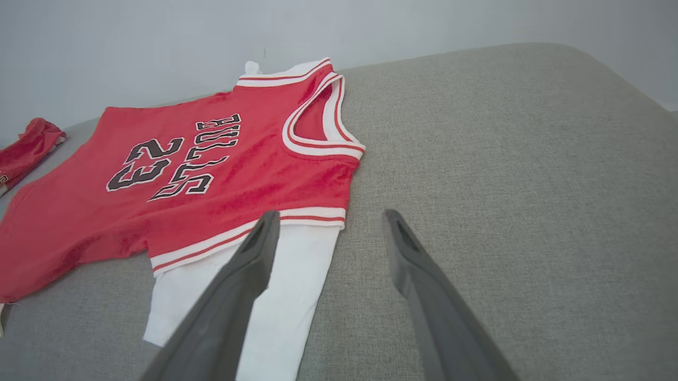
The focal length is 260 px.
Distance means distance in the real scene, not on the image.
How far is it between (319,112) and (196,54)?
0.453m

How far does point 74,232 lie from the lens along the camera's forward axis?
0.252 metres

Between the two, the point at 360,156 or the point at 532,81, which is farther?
the point at 532,81

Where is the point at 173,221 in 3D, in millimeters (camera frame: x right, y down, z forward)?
(-136, 28, 214)

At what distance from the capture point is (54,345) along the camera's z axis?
0.193 meters

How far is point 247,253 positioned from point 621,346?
0.191 meters

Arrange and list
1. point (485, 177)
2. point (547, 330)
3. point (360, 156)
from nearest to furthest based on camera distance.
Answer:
1. point (547, 330)
2. point (485, 177)
3. point (360, 156)

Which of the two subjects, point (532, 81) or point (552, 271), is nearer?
point (552, 271)

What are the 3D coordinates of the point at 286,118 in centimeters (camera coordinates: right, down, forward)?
(-6.0, -8.3, 30.8)

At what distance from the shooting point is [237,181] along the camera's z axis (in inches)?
9.80

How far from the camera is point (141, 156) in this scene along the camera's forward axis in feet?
1.027

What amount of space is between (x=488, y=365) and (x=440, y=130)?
0.227m

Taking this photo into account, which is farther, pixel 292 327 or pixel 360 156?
pixel 360 156

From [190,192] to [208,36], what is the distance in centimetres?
46.7

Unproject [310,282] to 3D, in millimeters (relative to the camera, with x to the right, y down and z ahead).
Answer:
(-19, 65, 178)

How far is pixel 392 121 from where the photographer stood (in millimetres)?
270

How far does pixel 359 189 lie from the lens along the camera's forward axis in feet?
0.720

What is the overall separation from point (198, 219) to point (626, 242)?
1.001 ft

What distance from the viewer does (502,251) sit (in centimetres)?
16.9

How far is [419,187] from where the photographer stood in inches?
8.26

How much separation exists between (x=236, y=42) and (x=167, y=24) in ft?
0.482

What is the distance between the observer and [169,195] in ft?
0.820

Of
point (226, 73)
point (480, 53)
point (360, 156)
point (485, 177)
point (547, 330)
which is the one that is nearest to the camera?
point (547, 330)
